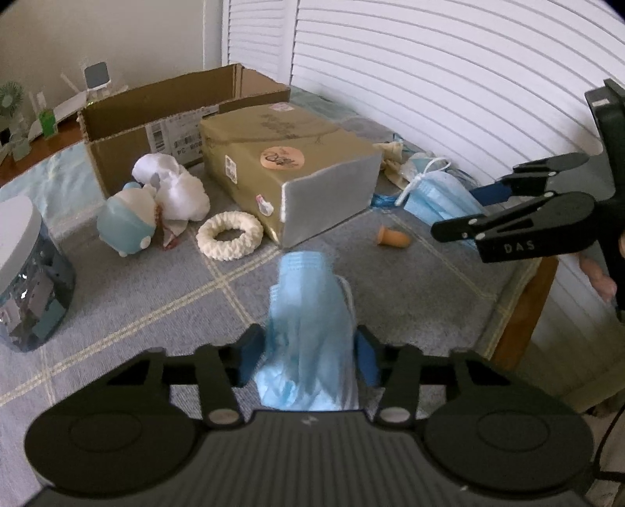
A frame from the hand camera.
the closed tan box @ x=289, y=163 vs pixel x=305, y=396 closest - pixel x=305, y=396
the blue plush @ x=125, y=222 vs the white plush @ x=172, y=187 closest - the blue plush
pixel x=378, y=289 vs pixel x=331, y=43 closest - pixel x=378, y=289
